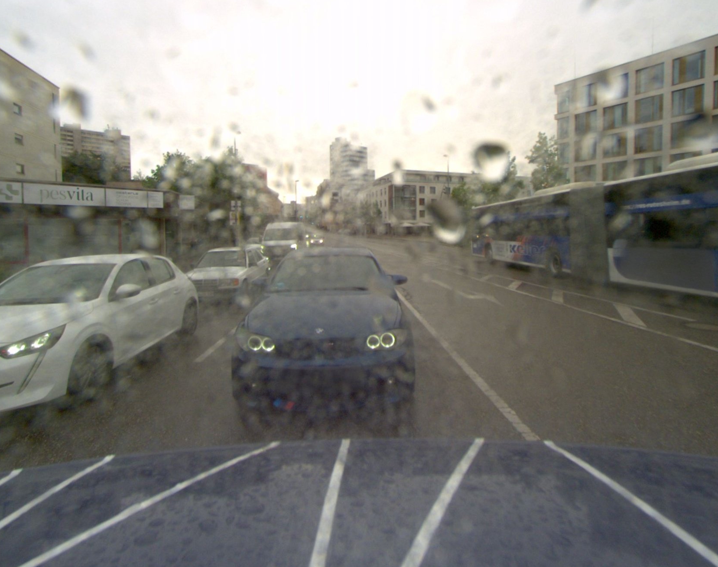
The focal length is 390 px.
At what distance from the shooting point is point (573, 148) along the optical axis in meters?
48.9

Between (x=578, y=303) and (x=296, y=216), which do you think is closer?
(x=578, y=303)

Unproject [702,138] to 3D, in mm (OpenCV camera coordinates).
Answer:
(34050, -14479, 38964)

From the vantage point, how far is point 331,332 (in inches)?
141

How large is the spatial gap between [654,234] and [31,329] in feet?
38.7

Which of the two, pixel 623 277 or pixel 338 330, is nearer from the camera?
pixel 338 330

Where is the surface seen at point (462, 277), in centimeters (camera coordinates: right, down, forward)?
(377, -26, 1465)

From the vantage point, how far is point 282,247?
20122 mm

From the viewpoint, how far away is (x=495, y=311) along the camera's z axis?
28.0 ft

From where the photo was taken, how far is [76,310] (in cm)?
428

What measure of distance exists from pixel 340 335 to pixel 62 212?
750 inches

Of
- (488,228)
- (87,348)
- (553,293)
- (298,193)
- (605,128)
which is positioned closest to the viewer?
(87,348)

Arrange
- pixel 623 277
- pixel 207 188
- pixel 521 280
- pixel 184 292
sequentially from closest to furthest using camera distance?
pixel 184 292 → pixel 623 277 → pixel 521 280 → pixel 207 188

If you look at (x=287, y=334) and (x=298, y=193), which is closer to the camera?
(x=287, y=334)

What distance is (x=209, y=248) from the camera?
37.1 metres

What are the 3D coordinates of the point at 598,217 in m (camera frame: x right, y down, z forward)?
(6.36, -1.79, 10.59)

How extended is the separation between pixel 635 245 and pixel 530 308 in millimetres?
3048

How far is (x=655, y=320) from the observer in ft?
24.8

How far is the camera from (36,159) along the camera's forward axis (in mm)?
36481

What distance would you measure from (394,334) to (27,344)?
10.8 feet

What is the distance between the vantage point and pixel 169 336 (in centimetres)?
582

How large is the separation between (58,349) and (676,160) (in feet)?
175

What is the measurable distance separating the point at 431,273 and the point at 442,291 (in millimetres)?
4719
